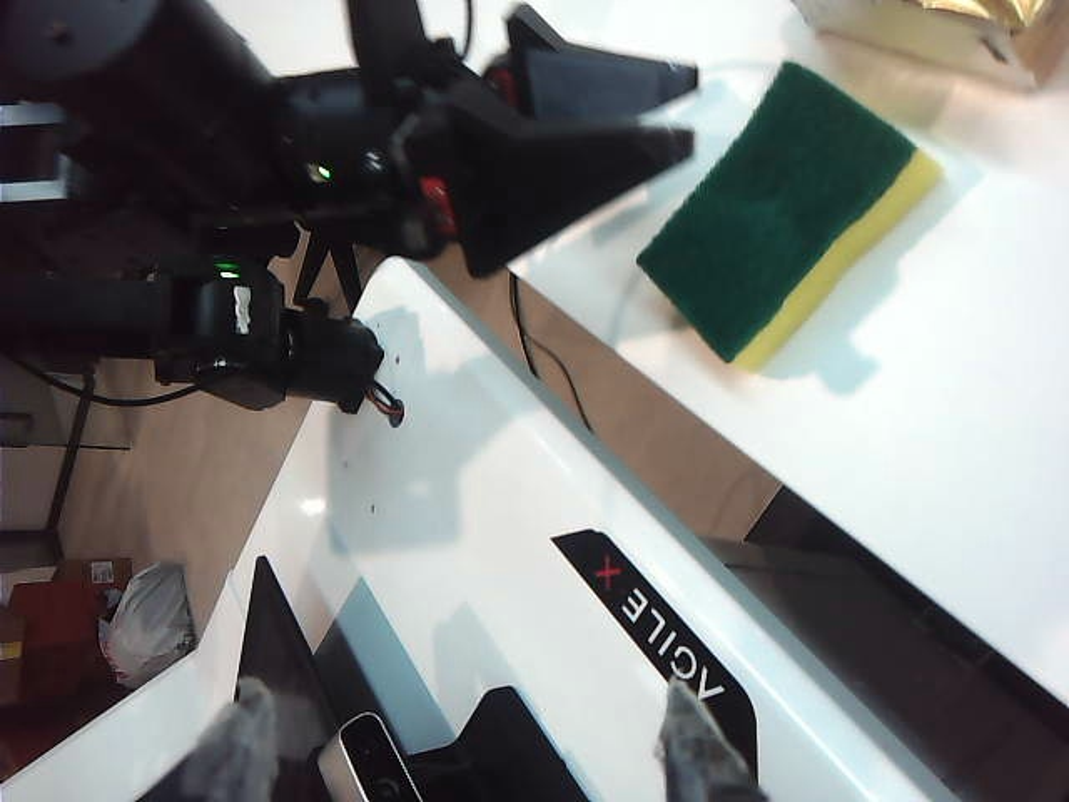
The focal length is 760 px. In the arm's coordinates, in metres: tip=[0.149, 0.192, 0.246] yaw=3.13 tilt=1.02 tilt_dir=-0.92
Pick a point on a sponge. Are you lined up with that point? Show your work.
Sponge: pixel (819, 176)
Where the gripper would land if it went straight down: (1008, 609)
Gap right in the image ≈ -0.041 m
Gap up in the image ≈ 0.155 m
Image right, in the arm's axes = (cos(yaw), sin(yaw)) = (cos(3.13), sin(3.13)) = (-1.000, 0.012)
Image up, in the arm's axes = (-sin(yaw), cos(yaw)) = (-0.012, -1.000)
Move = gap right × image right + gap up × image up = -0.041 × (-1.000, 0.012) + 0.155 × (-0.012, -1.000) = (0.039, -0.155) m
Target = tip + move = (0.149, 0.192) + (0.039, -0.155) = (0.188, 0.037) m
Length of the move = √(0.039² + (-0.155)²) = 0.160 m
Lined up (within 0.02 m)? 0.160 ≥ 0.02, so no
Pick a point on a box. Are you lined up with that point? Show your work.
Box: pixel (1004, 40)
Where the gripper would land if it went straight down: (1008, 609)
Gap right in the image ≈ 0.026 m
Gap up in the image ≈ 0.170 m
Image right, in the arm's axes = (cos(yaw), sin(yaw)) = (cos(3.13), sin(3.13)) = (-1.000, 0.012)
Image up, in the arm's axes = (-sin(yaw), cos(yaw)) = (-0.012, -1.000)
Move = gap right × image right + gap up × image up = 0.026 × (-1.000, 0.012) + 0.170 × (-0.012, -1.000) = (-0.028, -0.170) m
Target = tip + move = (0.149, 0.192) + (-0.028, -0.170) = (0.121, 0.022) m
Length of the move = √((-0.028)² + (-0.170)²) = 0.172 m
Lined up (within 0.02 m)? 0.172 ≥ 0.02, so no
